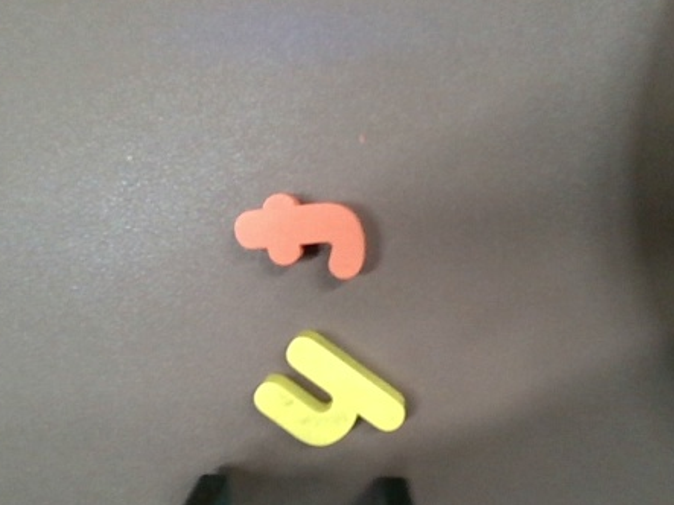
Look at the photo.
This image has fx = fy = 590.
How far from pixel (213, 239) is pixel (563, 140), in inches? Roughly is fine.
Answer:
3
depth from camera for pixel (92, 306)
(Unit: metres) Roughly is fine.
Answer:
0.15
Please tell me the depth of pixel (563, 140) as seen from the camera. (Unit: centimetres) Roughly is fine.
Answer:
14
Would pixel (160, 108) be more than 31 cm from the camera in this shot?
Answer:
No
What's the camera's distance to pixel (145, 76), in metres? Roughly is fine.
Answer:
0.15
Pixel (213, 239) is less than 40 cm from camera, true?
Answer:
Yes
